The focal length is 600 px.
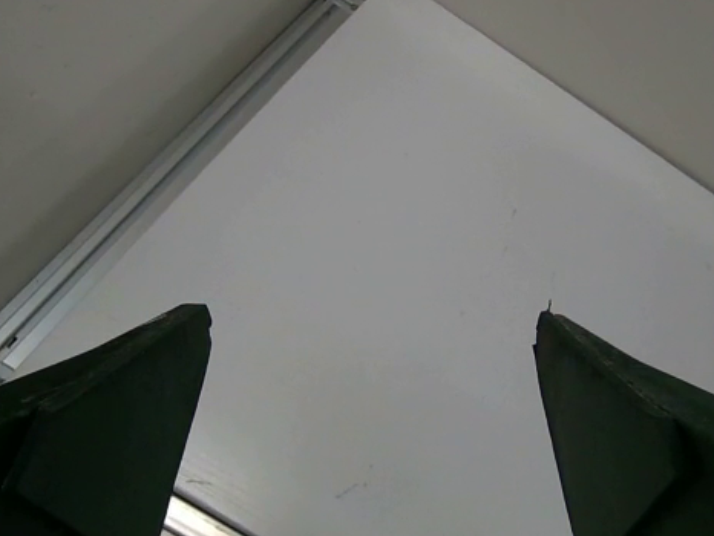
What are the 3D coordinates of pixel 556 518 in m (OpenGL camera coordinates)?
(0.180, -0.225, -0.533)

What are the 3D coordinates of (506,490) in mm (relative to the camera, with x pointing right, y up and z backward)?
(133, -198, -529)

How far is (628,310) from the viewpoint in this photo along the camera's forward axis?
2.225ft

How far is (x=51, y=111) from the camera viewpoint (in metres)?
0.409

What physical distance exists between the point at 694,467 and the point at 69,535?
87mm

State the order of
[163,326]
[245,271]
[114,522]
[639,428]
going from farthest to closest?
[245,271] → [163,326] → [114,522] → [639,428]

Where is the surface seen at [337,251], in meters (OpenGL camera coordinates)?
(-0.018, 0.016, -0.586)

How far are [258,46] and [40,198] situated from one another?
33.5 cm

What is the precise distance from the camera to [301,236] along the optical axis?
0.580 metres

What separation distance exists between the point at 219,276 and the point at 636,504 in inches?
18.82

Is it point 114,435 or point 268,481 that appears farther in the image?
point 268,481

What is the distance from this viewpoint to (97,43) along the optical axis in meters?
0.412

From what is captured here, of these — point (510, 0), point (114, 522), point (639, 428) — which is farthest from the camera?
point (510, 0)

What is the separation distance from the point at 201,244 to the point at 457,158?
31.7 cm

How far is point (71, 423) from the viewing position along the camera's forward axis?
0.091m

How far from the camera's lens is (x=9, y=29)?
0.333 m

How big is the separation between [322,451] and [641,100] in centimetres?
63.7

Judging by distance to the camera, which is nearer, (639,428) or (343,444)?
(639,428)

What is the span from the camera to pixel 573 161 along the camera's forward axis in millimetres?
768

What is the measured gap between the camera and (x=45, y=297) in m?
0.489

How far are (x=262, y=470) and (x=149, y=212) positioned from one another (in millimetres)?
248

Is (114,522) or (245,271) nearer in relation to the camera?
(114,522)

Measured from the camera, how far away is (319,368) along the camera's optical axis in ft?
1.727
